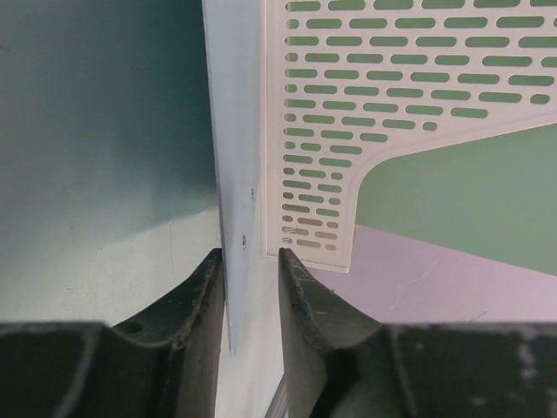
Between the spot at pixel x=518, y=199 and the spot at pixel x=223, y=354, the more distant from the lens is the spot at pixel x=518, y=199.
In this image, the depth of the spot at pixel x=10, y=97 is roughly 102 mm.
The camera's distance to the spot at pixel x=281, y=381 is greater than its distance to the spot at pixel x=373, y=220 by 246 mm.
The camera depth at the spot at pixel x=271, y=401 is 557 mm.
The spot at pixel x=178, y=323 is at a depth of 74 mm.
